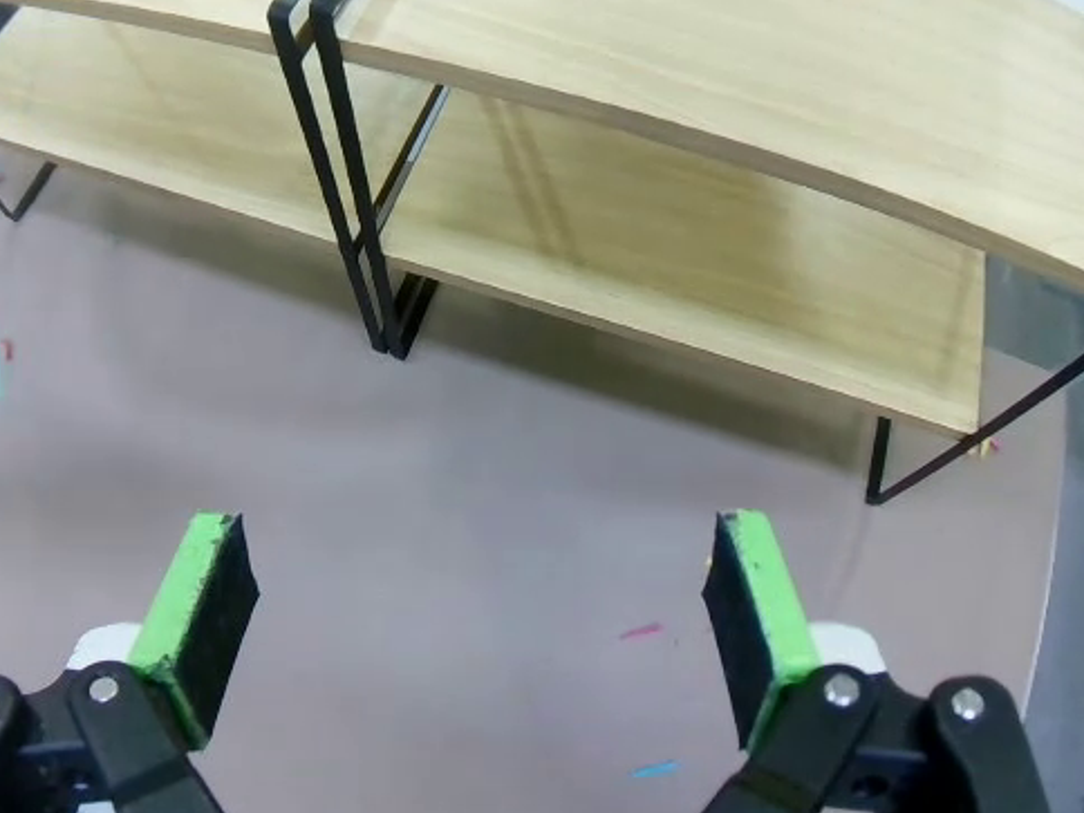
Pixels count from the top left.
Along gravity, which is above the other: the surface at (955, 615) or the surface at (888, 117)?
surface at (888, 117)
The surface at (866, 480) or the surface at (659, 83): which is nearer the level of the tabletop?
surface at (866, 480)
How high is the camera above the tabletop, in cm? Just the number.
58.7
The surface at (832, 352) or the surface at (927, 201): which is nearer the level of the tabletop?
surface at (832, 352)
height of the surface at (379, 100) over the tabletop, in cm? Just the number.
15.5
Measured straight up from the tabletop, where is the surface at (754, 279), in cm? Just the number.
15.9
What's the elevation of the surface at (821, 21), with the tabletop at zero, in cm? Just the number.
33.8
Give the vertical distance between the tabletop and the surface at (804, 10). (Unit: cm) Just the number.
33.8
